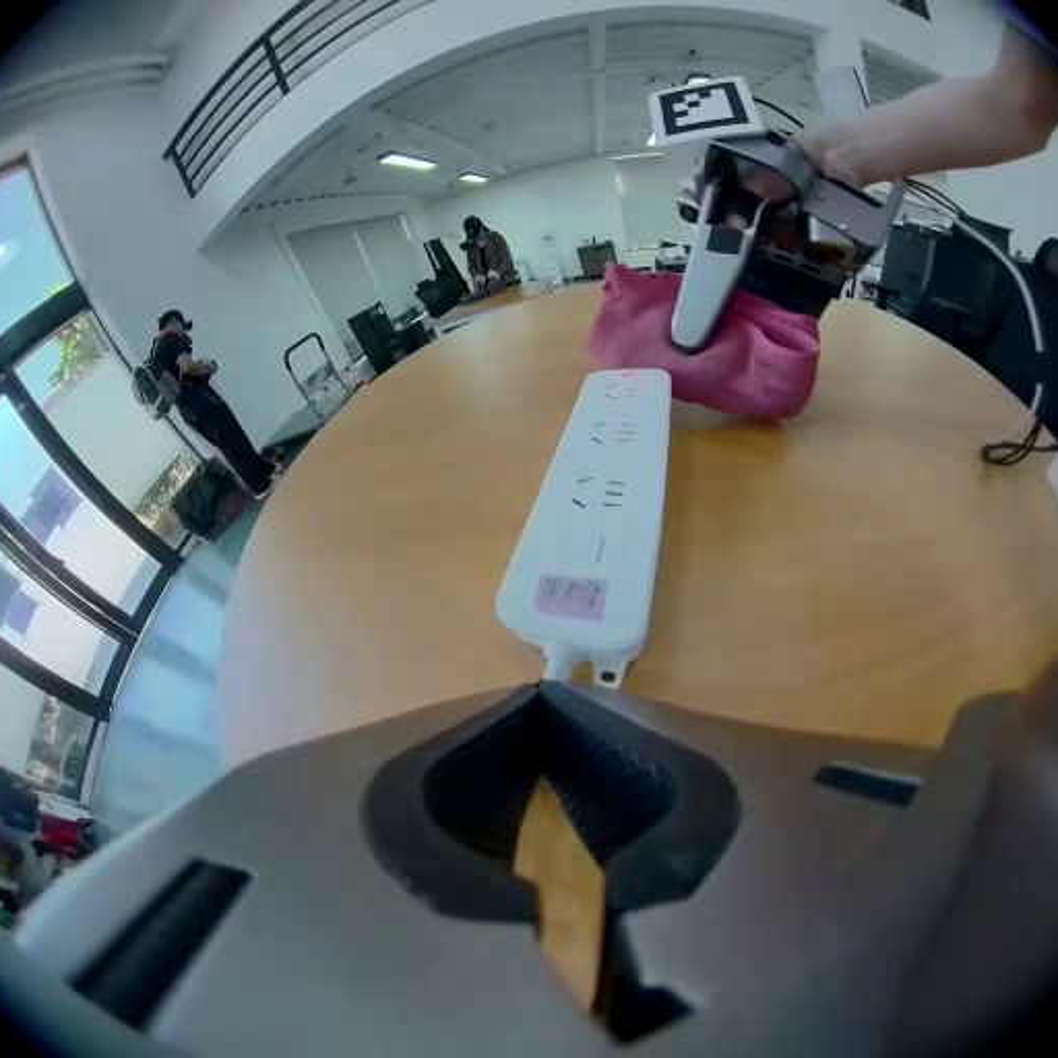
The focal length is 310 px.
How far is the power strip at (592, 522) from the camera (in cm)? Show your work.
Real size ~ 5.3 cm
Endpoints: (531, 514), (660, 532)
Size in pixels = sqrt((660 - 531)**2 + (532 - 514)**2) = 130 px
Depth = focal length * real size / size in pixels = 310 * 5.3 / 130 = 12.6 cm
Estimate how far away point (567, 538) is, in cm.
12.4
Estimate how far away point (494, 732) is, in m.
0.083
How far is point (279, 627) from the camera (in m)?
0.176
